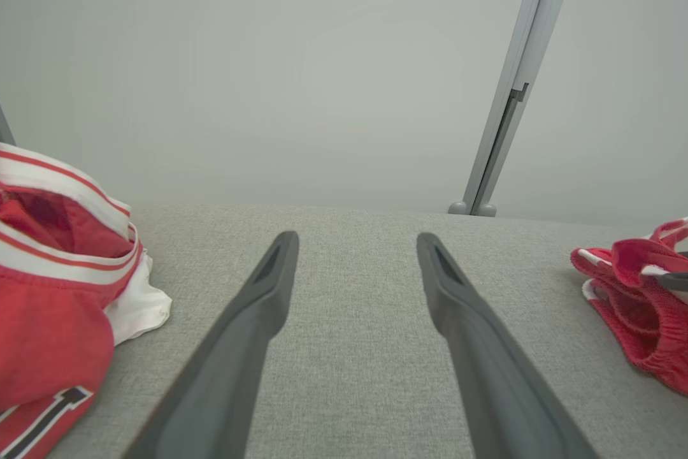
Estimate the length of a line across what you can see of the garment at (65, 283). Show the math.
Actual size: about 14.0 cm
Edge pixels: (65, 164), (65, 429)
Size in the image = 429 - 164 = 265 px
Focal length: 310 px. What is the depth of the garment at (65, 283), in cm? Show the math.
Distance = focal length * actual size / size in the image = 310 * 14.0 / 265 = 16.4 cm
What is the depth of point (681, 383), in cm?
19.9
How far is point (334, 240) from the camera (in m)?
0.327
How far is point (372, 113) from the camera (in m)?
0.602
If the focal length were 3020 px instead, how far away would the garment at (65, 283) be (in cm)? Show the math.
Distance = focal length * actual size / size in the image = 3020 * 14.0 / 265 = 159.5 cm
